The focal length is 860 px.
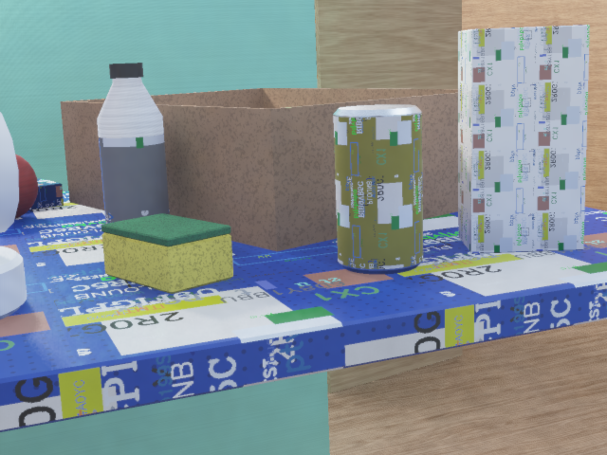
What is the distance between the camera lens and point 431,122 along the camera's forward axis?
0.831 meters

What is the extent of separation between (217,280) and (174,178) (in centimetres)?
23.1

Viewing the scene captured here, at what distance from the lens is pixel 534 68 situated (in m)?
0.661

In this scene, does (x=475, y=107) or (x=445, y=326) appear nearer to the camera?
(x=445, y=326)

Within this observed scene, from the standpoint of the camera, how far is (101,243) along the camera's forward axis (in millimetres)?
788

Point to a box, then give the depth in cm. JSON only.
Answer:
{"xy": [523, 137], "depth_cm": 67.2}

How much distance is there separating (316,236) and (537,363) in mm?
1661

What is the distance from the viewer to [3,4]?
128.9 centimetres

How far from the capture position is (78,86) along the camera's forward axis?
4.431 ft

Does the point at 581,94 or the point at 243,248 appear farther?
the point at 243,248

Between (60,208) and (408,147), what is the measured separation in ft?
1.686

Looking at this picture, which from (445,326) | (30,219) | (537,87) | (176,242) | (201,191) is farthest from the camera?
(30,219)

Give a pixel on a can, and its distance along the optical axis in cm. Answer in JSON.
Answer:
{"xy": [378, 188], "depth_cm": 62.1}

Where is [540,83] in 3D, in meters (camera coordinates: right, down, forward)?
(0.183, -0.111, 0.664)

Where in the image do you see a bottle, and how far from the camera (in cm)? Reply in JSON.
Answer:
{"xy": [132, 148], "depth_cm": 76.4}

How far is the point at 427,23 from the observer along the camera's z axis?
2.100 metres

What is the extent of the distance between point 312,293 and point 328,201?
6.98 inches

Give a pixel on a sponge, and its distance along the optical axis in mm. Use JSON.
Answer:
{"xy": [168, 252], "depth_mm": 599}

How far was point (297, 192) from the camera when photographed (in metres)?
0.733

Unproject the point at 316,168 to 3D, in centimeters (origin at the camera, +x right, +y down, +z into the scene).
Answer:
(1.1, -5.1, 74.3)

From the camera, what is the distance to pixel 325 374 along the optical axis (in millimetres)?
1608
